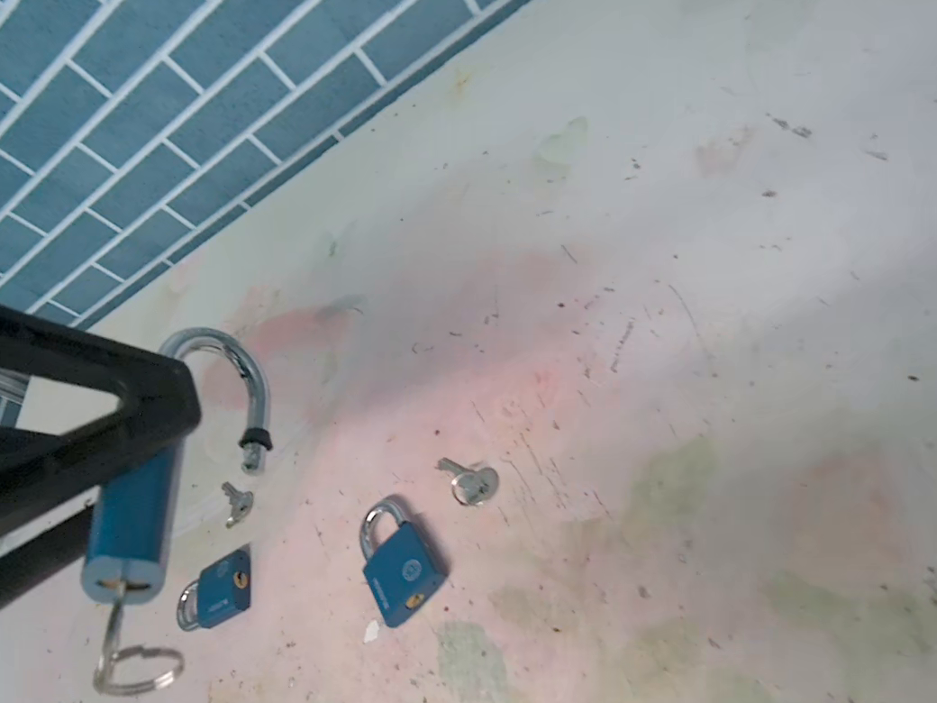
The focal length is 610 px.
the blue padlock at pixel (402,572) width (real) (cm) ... 3.8
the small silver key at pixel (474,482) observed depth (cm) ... 31.8
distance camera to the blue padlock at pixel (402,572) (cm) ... 30.7
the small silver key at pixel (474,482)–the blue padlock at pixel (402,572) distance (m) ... 0.056
